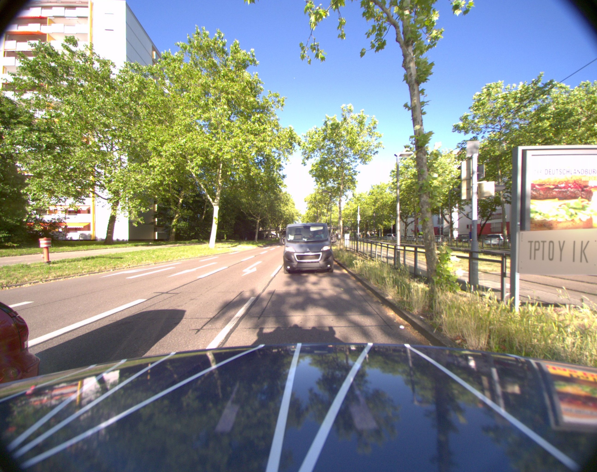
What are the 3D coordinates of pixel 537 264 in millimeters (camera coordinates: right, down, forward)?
(3613, 393, 3189)

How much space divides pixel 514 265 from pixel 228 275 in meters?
9.39

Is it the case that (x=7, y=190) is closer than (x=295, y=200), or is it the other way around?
(x=7, y=190)

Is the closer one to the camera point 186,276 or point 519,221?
point 519,221

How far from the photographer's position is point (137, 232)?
121ft

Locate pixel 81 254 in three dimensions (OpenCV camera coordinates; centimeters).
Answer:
(-1494, 111, 1435)

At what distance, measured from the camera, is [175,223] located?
31.8m

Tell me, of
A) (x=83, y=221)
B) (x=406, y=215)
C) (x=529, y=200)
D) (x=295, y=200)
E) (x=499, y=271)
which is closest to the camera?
(x=529, y=200)

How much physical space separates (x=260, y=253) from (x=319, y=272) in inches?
558

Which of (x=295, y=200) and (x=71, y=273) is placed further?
(x=295, y=200)

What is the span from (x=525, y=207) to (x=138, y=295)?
940 cm

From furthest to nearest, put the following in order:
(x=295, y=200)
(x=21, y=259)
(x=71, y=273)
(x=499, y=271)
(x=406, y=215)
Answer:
(x=295, y=200) > (x=406, y=215) > (x=21, y=259) > (x=71, y=273) > (x=499, y=271)

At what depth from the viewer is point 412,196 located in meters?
29.7

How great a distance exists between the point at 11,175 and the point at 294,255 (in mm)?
20534

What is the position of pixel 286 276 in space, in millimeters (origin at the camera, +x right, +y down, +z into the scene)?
(-530, 1588, 8660)

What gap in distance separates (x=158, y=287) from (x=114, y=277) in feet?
12.0

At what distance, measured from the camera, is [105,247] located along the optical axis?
61.4ft

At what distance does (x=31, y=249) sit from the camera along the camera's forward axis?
14.4 metres

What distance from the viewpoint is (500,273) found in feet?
11.6

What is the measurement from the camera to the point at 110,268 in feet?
35.6

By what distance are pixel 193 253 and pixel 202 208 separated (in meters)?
25.6

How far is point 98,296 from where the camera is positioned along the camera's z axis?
6.53m

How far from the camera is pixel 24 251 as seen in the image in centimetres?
1347
